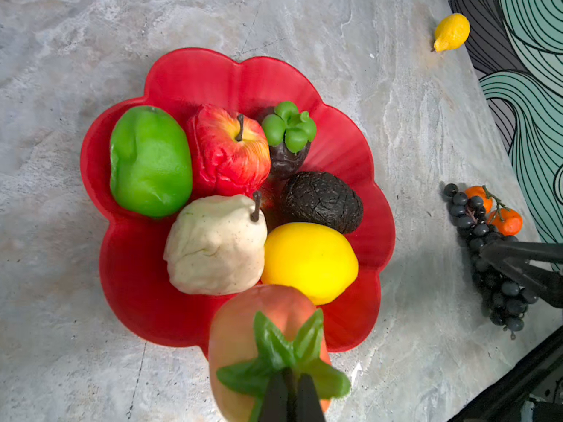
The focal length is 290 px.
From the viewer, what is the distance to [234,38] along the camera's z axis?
32.7 cm

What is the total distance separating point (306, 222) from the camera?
246 mm

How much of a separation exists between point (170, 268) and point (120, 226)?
0.038m

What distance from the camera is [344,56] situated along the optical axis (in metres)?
0.410

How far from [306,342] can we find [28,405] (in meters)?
0.185

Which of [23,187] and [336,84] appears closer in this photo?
[23,187]

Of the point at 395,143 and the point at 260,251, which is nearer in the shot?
the point at 260,251

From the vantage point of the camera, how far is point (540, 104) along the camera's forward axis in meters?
0.572

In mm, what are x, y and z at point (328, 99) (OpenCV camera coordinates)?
(59, -131, 368)

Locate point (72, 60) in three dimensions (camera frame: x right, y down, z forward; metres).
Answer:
(-0.169, -0.114, 0.241)

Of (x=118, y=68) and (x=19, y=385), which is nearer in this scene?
(x=19, y=385)

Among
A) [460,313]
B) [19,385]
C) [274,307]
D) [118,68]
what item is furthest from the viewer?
[460,313]

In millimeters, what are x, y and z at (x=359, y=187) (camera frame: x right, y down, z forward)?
(79, -21, 292)

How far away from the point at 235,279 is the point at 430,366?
26.9 cm

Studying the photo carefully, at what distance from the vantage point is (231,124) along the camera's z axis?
0.690 ft

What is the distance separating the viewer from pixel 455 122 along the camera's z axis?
0.502 m

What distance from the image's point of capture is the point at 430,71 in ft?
1.686

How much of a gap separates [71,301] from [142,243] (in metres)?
0.060

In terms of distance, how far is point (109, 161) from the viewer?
188 mm

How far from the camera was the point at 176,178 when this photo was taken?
18.1 centimetres

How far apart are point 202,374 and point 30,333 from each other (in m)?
0.112

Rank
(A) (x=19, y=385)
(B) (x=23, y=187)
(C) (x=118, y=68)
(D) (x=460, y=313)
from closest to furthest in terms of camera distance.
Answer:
(A) (x=19, y=385)
(B) (x=23, y=187)
(C) (x=118, y=68)
(D) (x=460, y=313)

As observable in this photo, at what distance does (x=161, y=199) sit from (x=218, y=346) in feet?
0.334
